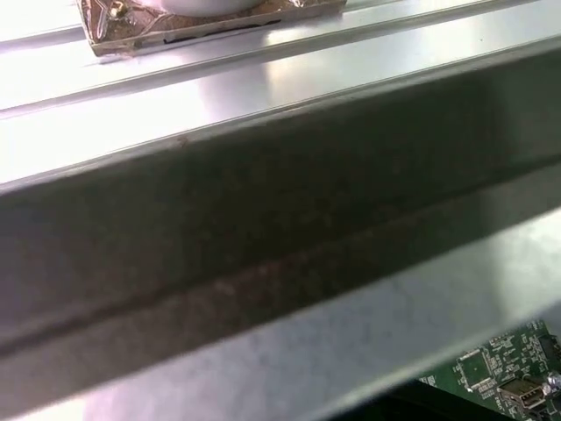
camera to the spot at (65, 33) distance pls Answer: 19.7 centimeters from the camera.
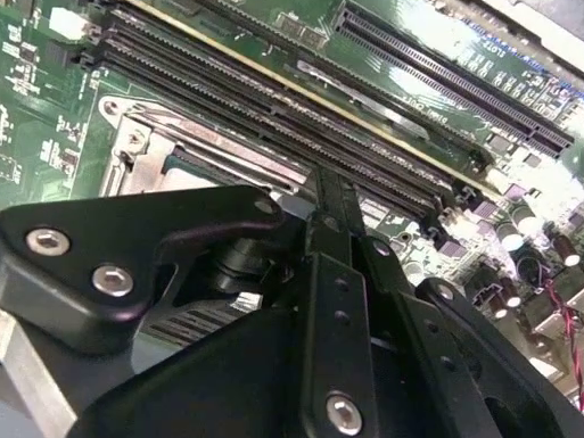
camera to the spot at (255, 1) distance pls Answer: 14.4 centimeters from the camera.
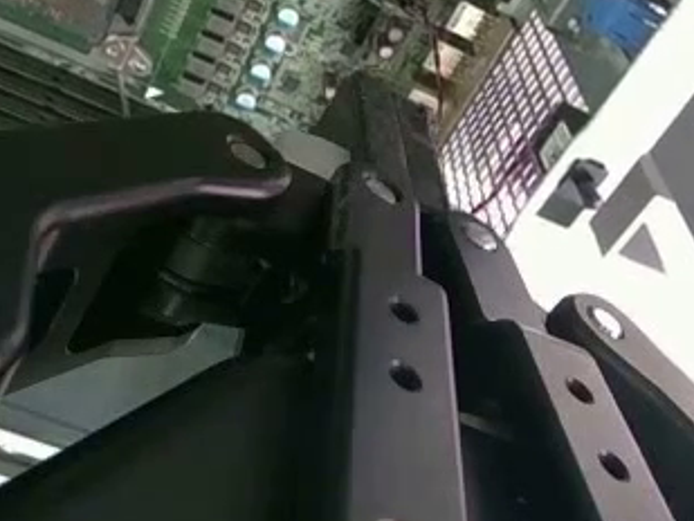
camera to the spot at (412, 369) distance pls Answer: 8.6 centimeters from the camera.
